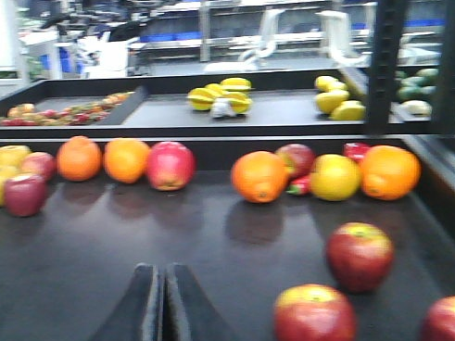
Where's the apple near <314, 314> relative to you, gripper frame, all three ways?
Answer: right: 14.2 centimeters, then down: 18.8 centimeters, then forward: 24.4 centimeters
